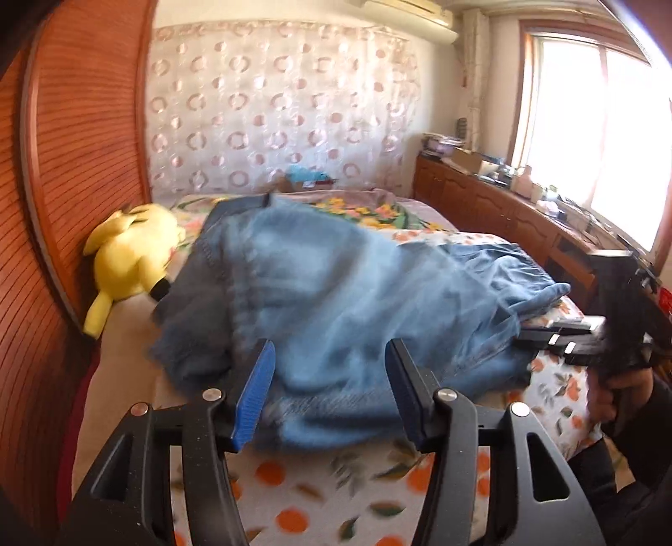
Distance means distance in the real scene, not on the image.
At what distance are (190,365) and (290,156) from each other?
193.5cm

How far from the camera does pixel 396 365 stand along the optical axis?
0.091m

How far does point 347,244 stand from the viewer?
249mm

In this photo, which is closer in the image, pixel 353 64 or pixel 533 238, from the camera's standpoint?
pixel 533 238

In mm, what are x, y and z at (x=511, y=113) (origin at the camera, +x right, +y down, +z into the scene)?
(1408, -1311, 1308)

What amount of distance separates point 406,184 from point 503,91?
50.77 inches

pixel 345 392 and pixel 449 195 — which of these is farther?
pixel 449 195

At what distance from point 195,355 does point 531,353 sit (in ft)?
1.031

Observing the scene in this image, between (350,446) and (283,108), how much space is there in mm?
1994

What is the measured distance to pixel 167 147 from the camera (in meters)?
1.452

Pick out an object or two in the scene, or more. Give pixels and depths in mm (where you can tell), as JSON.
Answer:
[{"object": "ribbed wooden panel", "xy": [84, 147]}, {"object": "cluttered wooden cabinet", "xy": [483, 202], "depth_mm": 1458}, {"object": "yellow plush toy", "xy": [130, 261], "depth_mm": 458}, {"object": "patterned cover", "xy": [273, 105], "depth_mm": 1521}]

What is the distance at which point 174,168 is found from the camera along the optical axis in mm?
1563

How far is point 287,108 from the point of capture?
5.119 feet

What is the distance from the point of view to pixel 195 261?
253 mm

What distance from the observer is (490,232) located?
4.727 feet

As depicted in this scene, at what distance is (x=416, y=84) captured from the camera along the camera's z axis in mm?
1612

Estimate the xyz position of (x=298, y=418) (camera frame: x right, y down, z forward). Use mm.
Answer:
(-19, 81, 138)

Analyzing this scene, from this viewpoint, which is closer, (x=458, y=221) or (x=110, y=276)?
(x=110, y=276)
